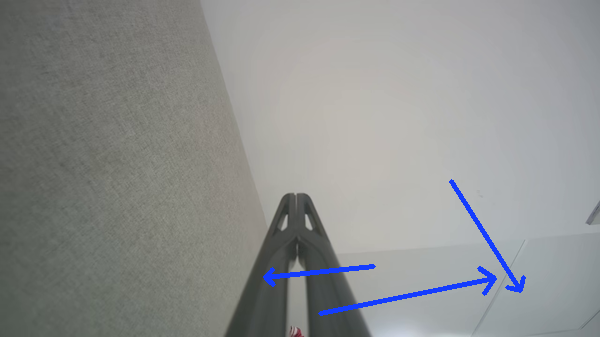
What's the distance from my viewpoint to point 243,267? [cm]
28.5
